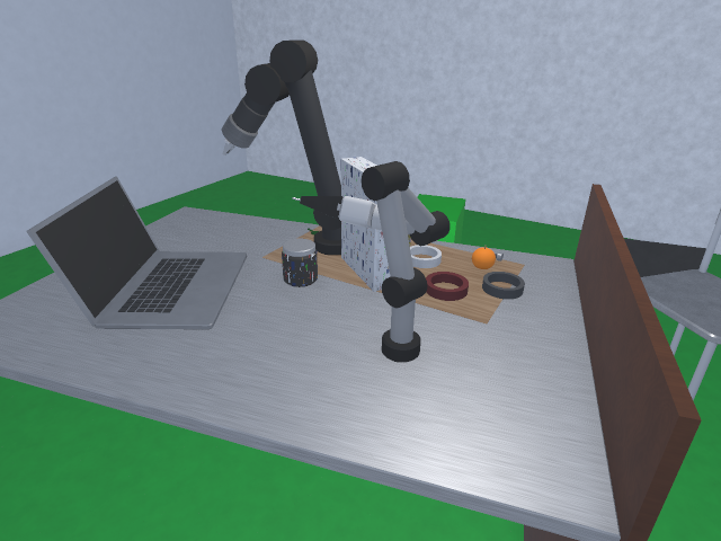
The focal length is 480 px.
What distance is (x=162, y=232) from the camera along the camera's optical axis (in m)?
1.439

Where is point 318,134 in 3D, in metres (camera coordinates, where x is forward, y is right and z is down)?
(1.195, -0.106, -0.340)

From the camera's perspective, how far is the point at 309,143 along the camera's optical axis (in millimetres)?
1205

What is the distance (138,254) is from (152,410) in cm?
53.2

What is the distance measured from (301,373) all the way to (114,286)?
1.673 ft

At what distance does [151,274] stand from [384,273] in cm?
57.2

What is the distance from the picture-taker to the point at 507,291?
109.9cm

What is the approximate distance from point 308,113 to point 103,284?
0.613m

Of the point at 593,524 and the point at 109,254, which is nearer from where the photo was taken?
the point at 593,524

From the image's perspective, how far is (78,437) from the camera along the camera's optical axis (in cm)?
176.8

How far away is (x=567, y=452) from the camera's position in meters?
0.709

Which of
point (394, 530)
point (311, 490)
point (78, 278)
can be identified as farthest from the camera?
point (311, 490)

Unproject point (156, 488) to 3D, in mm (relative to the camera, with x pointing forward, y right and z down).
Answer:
(1579, -677, 722)

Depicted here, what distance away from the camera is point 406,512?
4.962ft

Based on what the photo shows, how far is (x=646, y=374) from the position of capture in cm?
60.4

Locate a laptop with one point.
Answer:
(131, 266)

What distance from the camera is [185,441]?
1.760 meters

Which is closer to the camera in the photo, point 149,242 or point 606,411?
point 606,411
